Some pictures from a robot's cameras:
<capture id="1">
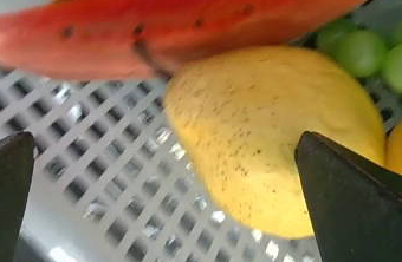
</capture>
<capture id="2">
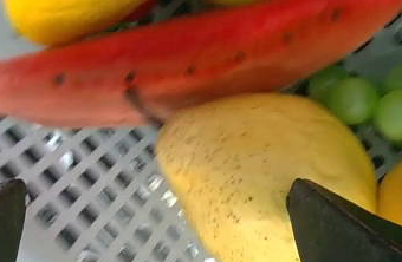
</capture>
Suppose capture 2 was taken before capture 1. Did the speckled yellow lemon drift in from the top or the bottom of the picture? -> the bottom
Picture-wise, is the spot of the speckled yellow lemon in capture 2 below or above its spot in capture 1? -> below
